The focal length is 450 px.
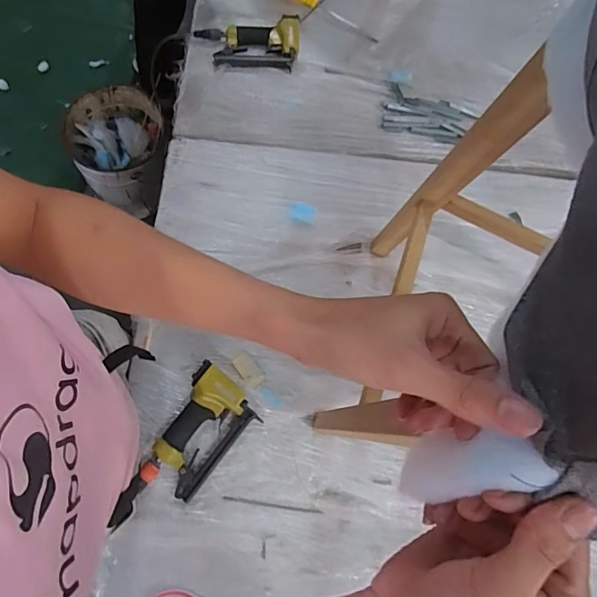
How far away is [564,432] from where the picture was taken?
0.762ft

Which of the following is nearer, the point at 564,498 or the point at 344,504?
the point at 564,498

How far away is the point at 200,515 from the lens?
29.58 inches

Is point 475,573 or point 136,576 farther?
point 136,576

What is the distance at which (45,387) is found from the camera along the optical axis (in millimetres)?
293

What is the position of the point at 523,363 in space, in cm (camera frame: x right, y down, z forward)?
(11.8, 3.3, 26.7)

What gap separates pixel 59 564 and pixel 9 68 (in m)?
1.862

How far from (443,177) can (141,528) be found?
0.704 meters

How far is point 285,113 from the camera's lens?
0.964 meters

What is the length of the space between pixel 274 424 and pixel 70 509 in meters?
0.507

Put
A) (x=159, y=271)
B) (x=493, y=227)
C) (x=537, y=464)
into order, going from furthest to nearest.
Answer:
(x=493, y=227) → (x=159, y=271) → (x=537, y=464)

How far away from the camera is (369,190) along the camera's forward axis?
0.953 metres

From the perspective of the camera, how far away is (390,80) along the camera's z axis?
1029mm

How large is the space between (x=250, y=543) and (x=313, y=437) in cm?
19.2

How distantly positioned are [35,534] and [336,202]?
0.790 meters

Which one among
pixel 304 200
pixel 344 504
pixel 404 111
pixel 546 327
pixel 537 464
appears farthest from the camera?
pixel 404 111

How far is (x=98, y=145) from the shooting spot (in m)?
1.238

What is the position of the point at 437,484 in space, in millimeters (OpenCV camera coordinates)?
(72, 100, 270)

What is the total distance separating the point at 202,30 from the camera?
0.969 m

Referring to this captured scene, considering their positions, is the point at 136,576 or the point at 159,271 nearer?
the point at 159,271

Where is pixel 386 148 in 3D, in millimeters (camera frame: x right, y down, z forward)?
(181, -330, 989)

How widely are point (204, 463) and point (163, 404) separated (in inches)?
4.71

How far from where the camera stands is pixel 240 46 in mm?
972
